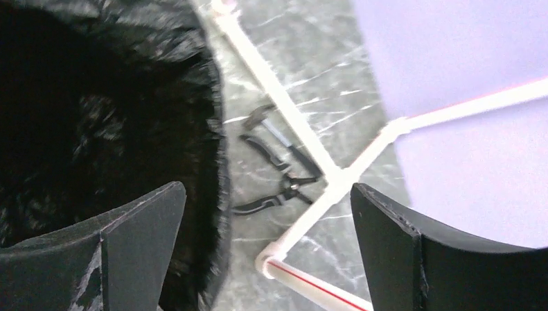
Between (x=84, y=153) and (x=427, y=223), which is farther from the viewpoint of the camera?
(x=84, y=153)

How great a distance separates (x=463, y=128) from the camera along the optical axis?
514mm

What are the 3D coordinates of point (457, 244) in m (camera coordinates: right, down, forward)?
(0.043, 0.021, 0.069)

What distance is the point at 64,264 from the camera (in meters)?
0.069

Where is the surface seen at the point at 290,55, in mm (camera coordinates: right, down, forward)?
(31, -187, 559)

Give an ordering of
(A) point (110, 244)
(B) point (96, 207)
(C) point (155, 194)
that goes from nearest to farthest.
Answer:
(A) point (110, 244) < (C) point (155, 194) < (B) point (96, 207)

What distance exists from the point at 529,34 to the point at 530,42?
0.037 feet

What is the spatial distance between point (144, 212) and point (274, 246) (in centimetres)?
39.8

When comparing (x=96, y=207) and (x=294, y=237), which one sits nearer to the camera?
(x=96, y=207)

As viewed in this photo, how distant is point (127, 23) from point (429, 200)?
0.622 m

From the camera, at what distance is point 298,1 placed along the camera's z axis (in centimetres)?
57.9

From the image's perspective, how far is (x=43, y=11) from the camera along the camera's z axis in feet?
0.509

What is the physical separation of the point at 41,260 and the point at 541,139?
561mm

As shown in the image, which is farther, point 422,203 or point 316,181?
point 422,203

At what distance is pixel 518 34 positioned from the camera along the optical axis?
409 mm

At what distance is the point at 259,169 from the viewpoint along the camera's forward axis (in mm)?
511

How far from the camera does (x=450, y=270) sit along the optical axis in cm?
6.4

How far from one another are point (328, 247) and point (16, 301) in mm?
531

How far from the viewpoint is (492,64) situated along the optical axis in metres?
0.446

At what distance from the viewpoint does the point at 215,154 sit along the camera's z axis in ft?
0.618

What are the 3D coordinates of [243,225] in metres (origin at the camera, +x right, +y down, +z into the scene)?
(-0.049, 0.113, 0.490)

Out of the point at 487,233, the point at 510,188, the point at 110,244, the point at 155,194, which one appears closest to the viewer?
the point at 110,244

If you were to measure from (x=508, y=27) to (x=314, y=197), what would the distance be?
390mm
